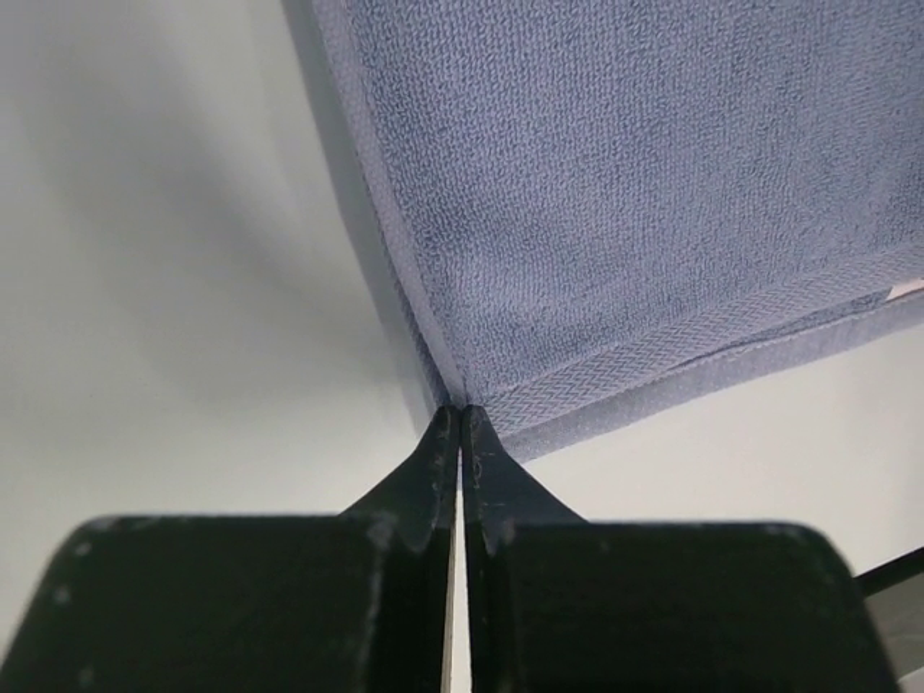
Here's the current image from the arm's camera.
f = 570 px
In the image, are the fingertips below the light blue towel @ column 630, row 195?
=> Yes.
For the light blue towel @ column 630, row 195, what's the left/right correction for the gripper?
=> Should be 4.5 cm to the right.
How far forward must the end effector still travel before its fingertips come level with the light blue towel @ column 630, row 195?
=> 4.3 cm more.
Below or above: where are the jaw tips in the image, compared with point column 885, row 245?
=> The jaw tips appear below point column 885, row 245 in the image.
